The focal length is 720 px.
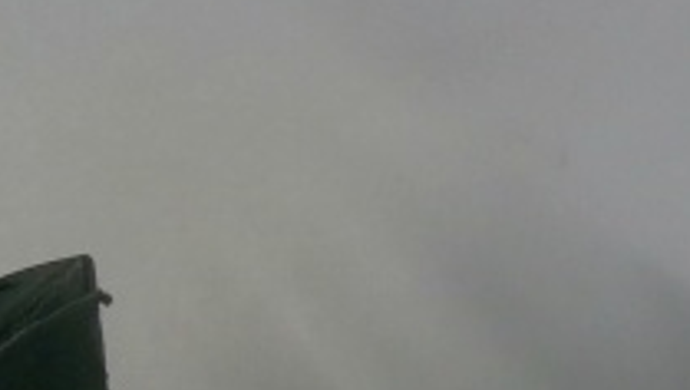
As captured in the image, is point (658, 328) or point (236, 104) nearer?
point (658, 328)

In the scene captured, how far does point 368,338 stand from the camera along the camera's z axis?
0.161m

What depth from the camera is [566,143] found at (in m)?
0.189

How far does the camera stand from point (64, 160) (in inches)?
8.20

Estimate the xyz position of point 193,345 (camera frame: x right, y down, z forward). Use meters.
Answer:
(-0.035, 0.035, 0.166)

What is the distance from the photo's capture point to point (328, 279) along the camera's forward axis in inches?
6.77

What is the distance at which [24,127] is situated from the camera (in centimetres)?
21.9

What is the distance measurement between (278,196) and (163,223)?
0.031 m

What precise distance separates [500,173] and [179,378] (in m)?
0.094

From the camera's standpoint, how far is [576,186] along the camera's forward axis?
0.590 feet

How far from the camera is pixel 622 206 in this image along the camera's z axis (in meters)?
0.174

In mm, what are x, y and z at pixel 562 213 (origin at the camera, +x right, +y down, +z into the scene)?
(54, 5, 176)

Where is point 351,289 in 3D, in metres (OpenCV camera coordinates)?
(0.002, 0.023, 0.170)

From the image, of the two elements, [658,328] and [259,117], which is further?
[259,117]

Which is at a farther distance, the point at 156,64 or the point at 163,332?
the point at 156,64

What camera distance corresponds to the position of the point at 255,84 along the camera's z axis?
21.8 cm

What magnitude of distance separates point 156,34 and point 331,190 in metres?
0.091

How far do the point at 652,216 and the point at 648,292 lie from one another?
2.2cm

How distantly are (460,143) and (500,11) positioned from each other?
0.056 metres

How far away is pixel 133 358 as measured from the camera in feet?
0.543

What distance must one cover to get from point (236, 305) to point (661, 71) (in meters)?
0.134

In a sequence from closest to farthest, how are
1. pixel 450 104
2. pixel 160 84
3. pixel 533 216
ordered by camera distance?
1. pixel 533 216
2. pixel 450 104
3. pixel 160 84

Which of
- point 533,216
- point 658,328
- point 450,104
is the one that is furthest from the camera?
point 450,104
